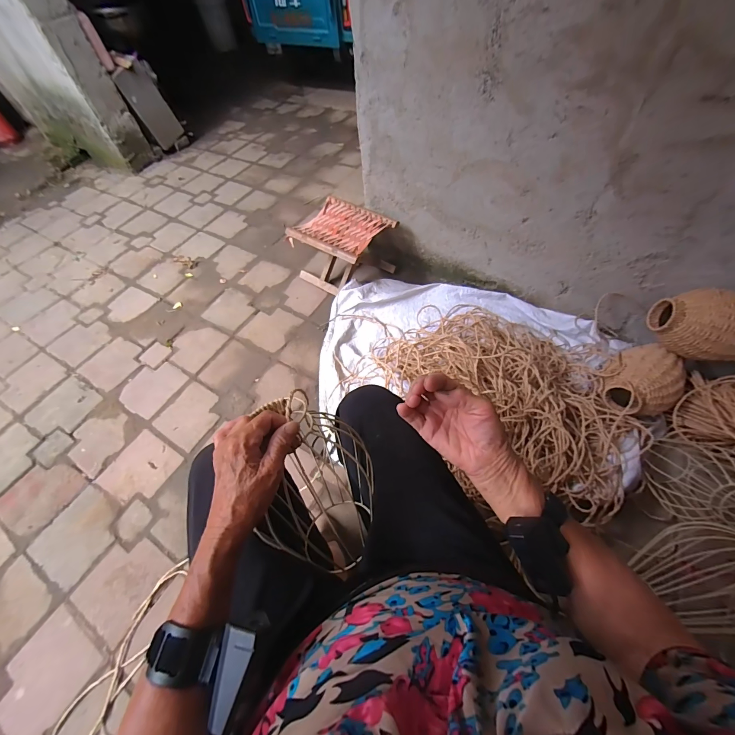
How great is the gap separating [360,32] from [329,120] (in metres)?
1.763

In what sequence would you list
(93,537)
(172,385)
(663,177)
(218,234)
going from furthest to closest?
(218,234) > (172,385) > (93,537) > (663,177)

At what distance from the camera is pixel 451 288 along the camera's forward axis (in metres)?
1.263

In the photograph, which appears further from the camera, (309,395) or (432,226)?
(432,226)

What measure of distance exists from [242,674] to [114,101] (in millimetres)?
2685

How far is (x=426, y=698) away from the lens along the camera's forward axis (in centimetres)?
22.6

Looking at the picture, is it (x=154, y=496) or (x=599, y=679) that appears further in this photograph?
(x=154, y=496)

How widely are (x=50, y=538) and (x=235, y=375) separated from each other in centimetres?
64.7

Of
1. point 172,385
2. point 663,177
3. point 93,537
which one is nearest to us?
point 663,177

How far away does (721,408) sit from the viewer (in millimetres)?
800

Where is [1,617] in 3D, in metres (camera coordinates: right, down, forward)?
(-0.891, 0.609, 0.783)

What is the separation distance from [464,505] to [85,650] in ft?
3.107

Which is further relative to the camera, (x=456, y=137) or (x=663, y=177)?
(x=456, y=137)

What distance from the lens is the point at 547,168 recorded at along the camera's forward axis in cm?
85.0

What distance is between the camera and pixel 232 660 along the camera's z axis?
0.245 meters

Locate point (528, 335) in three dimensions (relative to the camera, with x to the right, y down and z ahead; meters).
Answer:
(0.534, -0.107, 1.067)

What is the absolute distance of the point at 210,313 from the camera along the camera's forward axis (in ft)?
4.306

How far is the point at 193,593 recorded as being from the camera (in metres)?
0.268

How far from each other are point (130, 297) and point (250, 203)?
2.593 feet

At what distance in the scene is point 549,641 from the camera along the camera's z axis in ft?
0.779

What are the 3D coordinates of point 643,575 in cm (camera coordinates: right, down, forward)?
(64.7, 48.7, 75.3)

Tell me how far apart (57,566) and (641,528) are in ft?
5.005

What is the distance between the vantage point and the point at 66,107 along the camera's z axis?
1.822 meters
